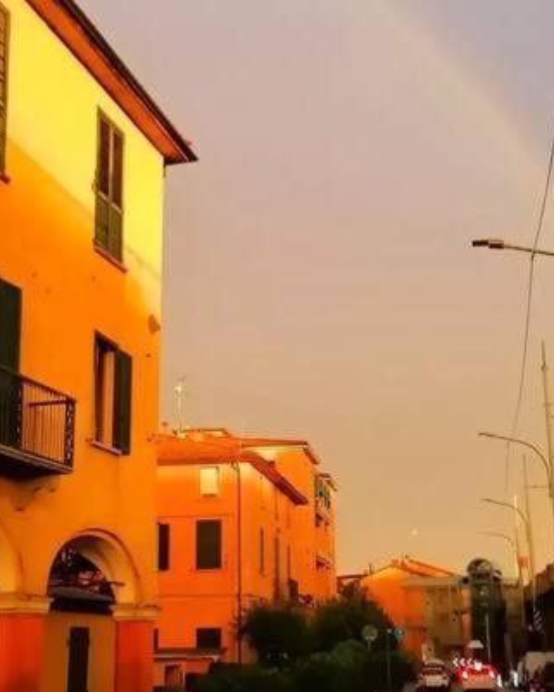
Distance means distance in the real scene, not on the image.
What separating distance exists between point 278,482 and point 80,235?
1599 inches

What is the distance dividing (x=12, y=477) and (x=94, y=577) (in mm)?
8165

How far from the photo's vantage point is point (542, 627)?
6734 centimetres

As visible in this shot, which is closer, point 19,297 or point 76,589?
point 19,297

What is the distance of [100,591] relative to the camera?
21.9m

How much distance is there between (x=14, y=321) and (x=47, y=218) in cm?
214

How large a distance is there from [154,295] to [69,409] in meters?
5.01

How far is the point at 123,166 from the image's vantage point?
764 inches

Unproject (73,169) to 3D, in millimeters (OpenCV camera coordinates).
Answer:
(-3277, -2830, 17319)

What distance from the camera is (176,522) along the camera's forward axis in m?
50.2

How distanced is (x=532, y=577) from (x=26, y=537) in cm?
5768

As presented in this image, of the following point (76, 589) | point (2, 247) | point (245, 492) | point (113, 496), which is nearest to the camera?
point (2, 247)

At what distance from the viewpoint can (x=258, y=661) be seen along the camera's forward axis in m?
46.8

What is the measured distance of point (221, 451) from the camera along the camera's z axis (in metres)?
50.5

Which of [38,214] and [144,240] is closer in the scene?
[38,214]

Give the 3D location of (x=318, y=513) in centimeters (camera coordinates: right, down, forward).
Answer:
(280, 1140, 7375)

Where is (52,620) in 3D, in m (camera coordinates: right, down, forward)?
(-4.26, 5.21, 20.48)

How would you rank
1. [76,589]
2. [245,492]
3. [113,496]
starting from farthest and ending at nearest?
[245,492] > [76,589] > [113,496]

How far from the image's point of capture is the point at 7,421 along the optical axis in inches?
556

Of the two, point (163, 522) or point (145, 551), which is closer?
point (145, 551)

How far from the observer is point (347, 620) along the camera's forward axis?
5590 centimetres

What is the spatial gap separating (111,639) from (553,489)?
30.1m

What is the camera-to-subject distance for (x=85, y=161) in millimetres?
17774
